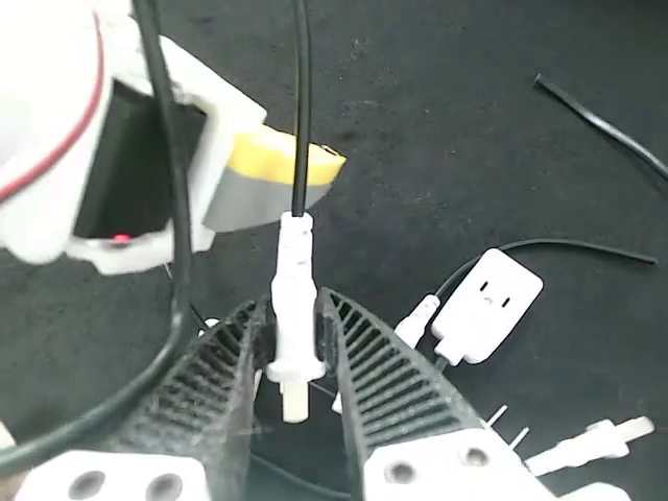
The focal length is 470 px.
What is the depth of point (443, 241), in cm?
25.4
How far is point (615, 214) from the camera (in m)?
0.262
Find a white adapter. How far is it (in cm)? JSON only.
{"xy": [499, 289], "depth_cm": 22.3}
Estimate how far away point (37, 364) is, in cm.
22.8
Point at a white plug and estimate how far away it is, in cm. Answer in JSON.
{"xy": [603, 438], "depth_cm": 19.9}
